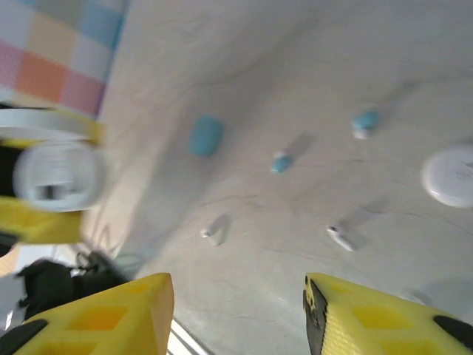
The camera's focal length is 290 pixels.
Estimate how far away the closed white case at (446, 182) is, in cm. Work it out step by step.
Actual size ~ 4.5 cm
Edge pixels: (446, 148), (446, 205)
Size in the image = 205 - 148 = 57 px
Depth = focal length * actual size / size in the image = 290 * 4.5 / 57 = 22.9 cm
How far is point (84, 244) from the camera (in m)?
0.644
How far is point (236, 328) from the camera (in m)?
0.353
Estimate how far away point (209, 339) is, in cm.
37.8
